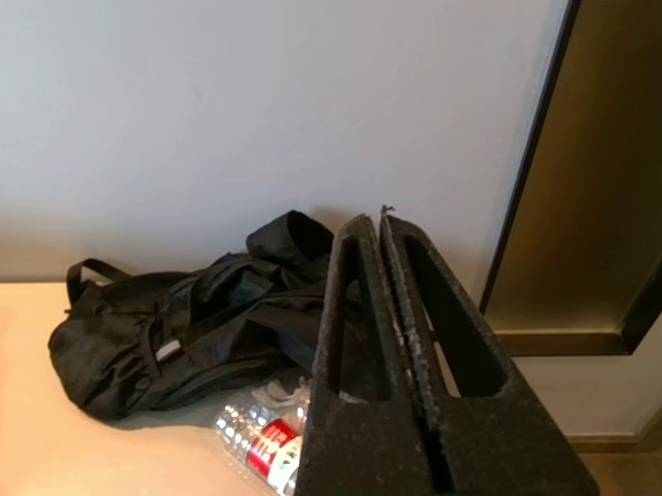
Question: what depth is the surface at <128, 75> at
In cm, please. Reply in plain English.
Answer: 58.4 cm from the camera.

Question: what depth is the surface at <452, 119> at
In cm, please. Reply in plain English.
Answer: 62.7 cm from the camera.

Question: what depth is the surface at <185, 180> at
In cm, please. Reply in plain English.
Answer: 69.5 cm from the camera.

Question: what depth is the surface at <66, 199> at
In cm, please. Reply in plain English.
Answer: 71.8 cm from the camera.

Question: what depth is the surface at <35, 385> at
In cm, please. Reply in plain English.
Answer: 71.0 cm from the camera.

